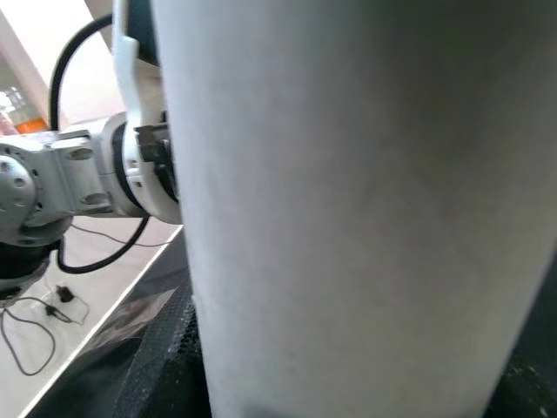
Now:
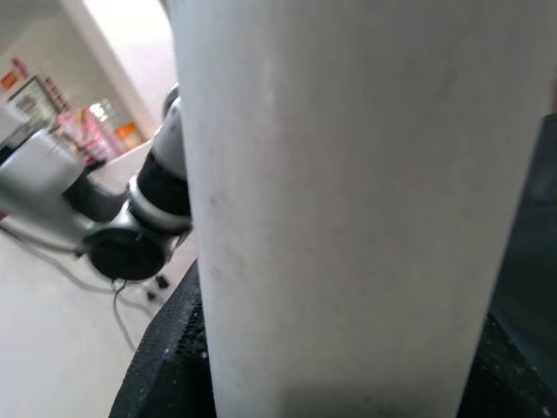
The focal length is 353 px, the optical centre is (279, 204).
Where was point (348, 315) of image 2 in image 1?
out of view
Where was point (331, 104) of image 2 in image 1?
out of view
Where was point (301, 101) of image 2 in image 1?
out of view
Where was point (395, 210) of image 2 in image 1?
out of view
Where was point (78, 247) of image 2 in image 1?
out of view
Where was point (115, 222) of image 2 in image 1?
out of view
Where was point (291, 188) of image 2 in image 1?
out of view
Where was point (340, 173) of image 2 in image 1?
out of view
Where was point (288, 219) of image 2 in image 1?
out of view
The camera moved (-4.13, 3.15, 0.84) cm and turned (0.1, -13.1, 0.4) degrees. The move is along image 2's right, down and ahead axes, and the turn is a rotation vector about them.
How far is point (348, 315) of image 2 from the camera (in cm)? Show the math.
In image 1: out of view, so can't triangulate
Estimated depth: about 5.1 cm
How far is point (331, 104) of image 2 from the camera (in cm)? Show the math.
In image 1: out of view, so can't triangulate
Estimated depth: about 4.1 cm
